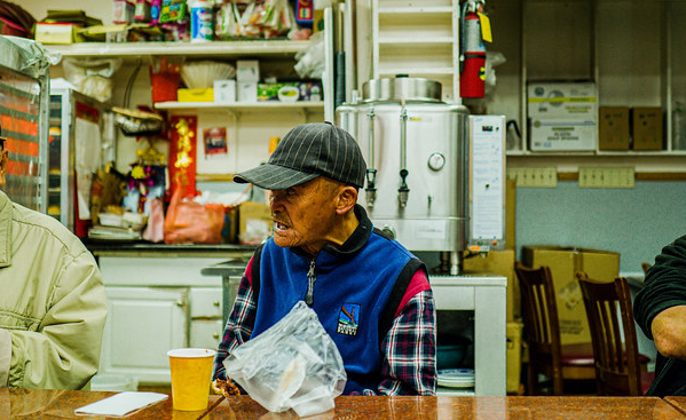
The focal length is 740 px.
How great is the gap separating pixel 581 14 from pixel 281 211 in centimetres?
445

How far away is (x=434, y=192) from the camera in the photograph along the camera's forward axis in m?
3.72

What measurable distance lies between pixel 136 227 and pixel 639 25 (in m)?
3.99

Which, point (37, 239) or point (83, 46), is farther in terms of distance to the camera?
point (83, 46)

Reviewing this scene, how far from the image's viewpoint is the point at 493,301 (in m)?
3.44

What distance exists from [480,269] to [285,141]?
10.2 feet

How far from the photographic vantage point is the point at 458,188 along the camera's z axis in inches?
148

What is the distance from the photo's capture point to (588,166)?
5497mm

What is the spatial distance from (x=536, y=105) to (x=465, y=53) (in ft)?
4.79

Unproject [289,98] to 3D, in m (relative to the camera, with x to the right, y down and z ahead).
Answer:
(-0.38, -0.78, 5.26)

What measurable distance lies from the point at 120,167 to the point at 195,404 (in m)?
4.58

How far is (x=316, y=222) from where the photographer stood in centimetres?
189

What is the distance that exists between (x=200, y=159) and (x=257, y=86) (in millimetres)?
779

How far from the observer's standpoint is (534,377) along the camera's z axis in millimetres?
4165

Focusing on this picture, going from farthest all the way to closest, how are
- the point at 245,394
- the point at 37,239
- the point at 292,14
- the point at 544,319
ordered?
1. the point at 292,14
2. the point at 544,319
3. the point at 37,239
4. the point at 245,394

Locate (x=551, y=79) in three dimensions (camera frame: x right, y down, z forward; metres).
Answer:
(1.57, -0.98, 5.58)

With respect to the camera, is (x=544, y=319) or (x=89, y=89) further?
(x=89, y=89)

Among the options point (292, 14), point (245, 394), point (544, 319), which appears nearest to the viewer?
point (245, 394)

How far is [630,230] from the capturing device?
547 cm

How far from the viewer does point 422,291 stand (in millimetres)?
1842

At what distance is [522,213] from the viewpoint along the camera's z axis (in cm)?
552

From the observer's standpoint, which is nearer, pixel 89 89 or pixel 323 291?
pixel 323 291

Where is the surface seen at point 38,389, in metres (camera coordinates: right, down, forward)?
(-0.68, 0.40, 1.65)
